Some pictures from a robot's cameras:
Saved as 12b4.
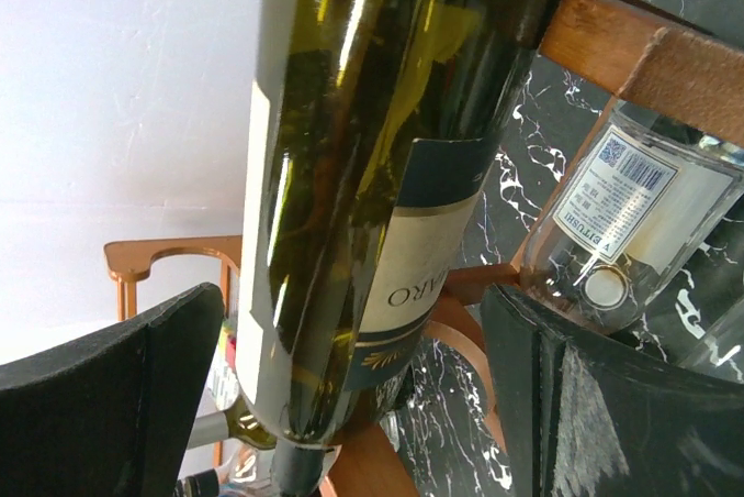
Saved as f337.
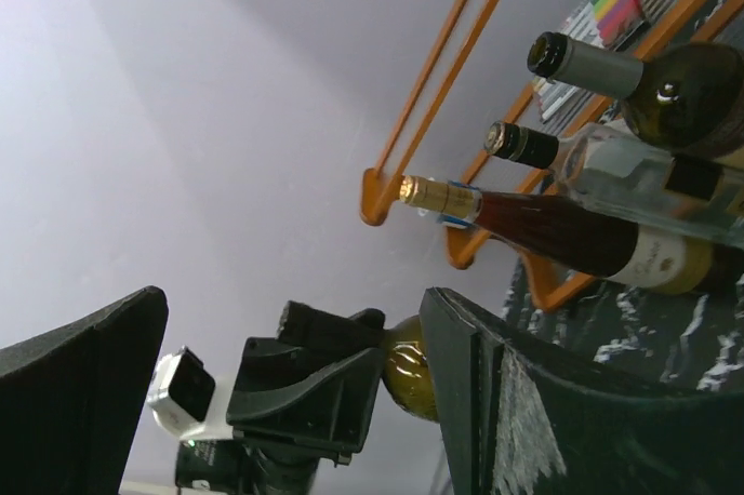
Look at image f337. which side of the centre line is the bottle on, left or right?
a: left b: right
b
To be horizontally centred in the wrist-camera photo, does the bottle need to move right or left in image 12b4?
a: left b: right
a
